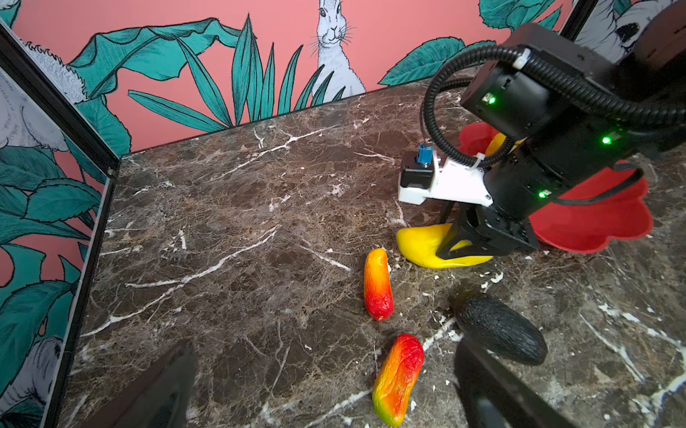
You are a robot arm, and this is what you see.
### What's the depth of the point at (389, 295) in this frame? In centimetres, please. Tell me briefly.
The point at (389, 295) appears at a camera distance of 33.1 centimetres.

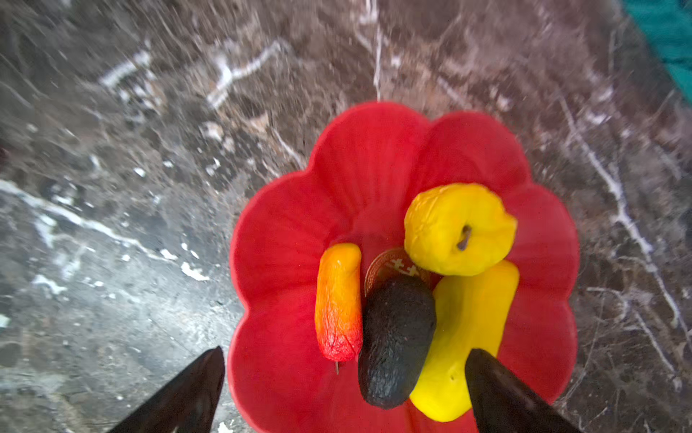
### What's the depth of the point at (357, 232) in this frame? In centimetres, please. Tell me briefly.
The point at (357, 232) appears at a camera distance of 20.4 centimetres.

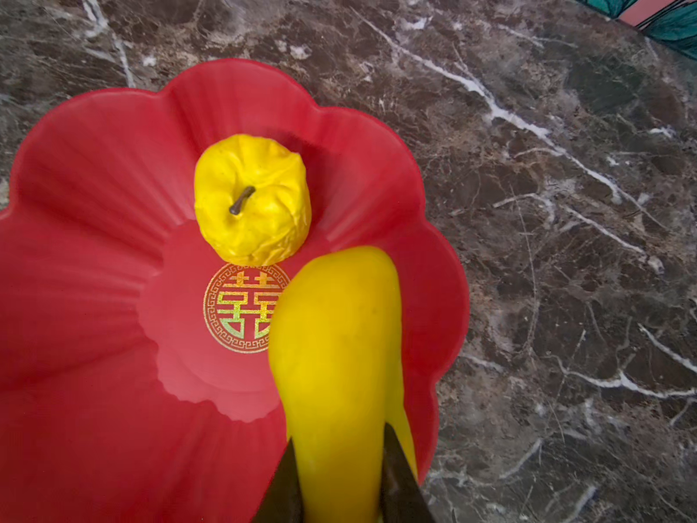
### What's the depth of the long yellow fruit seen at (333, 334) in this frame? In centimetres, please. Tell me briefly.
The long yellow fruit seen at (333, 334) appears at a camera distance of 7.5 centimetres.

